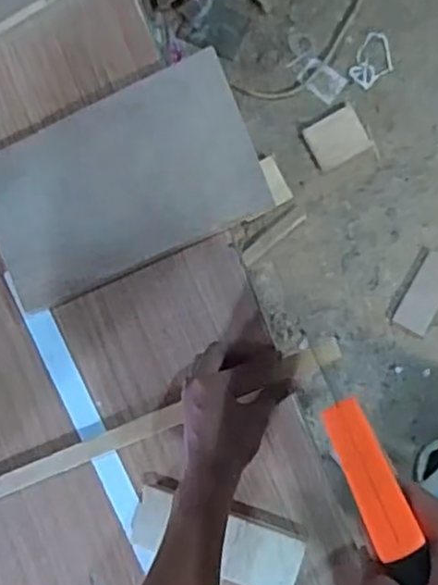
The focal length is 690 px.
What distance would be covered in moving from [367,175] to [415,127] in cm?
12.7

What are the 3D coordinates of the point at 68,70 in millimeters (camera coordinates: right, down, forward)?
(-142, -206, 722)

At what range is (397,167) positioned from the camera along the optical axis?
136.4 centimetres

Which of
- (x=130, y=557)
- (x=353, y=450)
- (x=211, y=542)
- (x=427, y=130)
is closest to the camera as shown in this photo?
(x=353, y=450)

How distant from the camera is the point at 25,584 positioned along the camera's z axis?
671 millimetres

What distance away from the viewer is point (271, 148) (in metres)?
1.414

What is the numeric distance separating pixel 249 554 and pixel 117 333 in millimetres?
246

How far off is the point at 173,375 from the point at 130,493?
124 millimetres

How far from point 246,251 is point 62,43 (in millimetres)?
725

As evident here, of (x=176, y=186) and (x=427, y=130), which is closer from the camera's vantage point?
(x=176, y=186)

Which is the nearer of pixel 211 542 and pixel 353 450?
pixel 353 450

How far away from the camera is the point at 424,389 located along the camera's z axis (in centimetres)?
131.8

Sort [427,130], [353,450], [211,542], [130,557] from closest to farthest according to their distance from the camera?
[353,450], [211,542], [130,557], [427,130]

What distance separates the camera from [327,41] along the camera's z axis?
4.644 ft

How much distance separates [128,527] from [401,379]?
81.3 centimetres

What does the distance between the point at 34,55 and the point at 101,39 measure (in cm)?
6.8

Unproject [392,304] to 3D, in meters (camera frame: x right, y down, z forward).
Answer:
(0.342, 0.030, 1.341)

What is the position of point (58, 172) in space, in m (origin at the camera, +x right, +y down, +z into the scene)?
(-0.148, -0.106, 0.684)

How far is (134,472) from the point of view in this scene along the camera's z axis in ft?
2.176

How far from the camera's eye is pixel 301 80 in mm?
1419

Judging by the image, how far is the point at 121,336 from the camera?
679mm

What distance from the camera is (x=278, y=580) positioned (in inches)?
23.54
